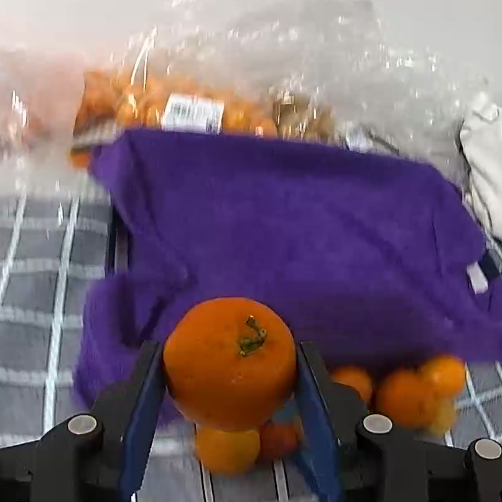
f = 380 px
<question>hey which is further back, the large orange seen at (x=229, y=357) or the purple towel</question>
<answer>the purple towel</answer>
